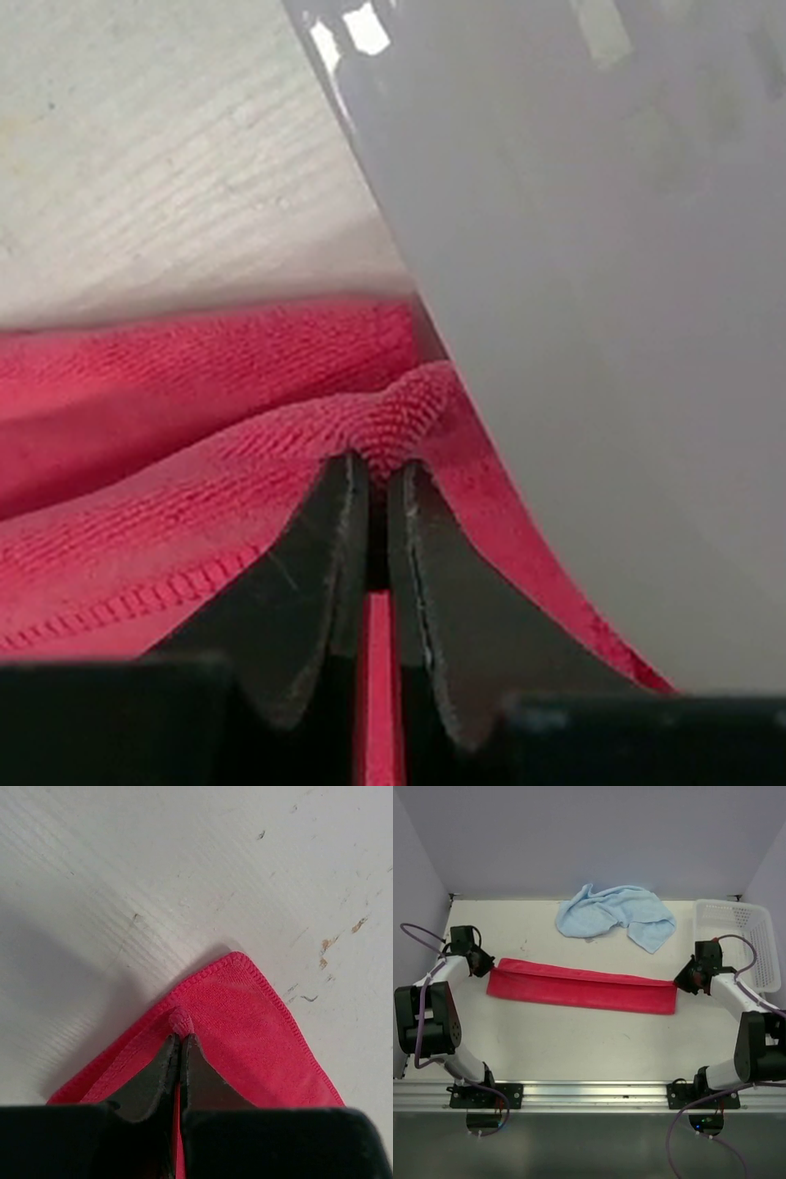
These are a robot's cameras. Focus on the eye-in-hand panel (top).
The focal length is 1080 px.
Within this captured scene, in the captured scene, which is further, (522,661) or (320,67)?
(320,67)

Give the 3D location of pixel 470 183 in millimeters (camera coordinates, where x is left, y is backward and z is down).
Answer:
(-14, -190, -37)

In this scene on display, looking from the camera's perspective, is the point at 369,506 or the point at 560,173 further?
the point at 560,173

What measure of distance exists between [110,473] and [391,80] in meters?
0.109

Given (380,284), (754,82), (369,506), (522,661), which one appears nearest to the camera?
(522,661)

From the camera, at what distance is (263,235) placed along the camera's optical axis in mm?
199

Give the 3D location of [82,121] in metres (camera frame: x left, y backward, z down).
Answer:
(0.059, -0.204, -0.052)

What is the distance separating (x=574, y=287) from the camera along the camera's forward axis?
194mm

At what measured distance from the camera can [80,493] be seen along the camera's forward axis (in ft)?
0.800

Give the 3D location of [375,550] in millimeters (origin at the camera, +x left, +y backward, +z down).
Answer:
(2, -135, 20)

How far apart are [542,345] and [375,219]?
0.039 metres

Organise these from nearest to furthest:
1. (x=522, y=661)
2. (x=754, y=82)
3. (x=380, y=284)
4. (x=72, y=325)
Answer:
(x=522, y=661), (x=754, y=82), (x=380, y=284), (x=72, y=325)

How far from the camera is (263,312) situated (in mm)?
203

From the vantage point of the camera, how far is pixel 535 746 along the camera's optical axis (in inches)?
1.36

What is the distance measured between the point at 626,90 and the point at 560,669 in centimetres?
12.6

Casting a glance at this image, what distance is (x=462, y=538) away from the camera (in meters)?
0.116

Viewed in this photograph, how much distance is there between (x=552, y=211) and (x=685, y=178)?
0.93 inches

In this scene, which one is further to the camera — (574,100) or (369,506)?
(574,100)

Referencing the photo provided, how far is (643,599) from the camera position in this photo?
0.693 ft

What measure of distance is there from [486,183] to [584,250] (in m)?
0.021

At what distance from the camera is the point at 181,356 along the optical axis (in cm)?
21.2

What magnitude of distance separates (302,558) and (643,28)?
0.376 feet

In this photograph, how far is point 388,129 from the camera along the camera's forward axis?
0.186 meters
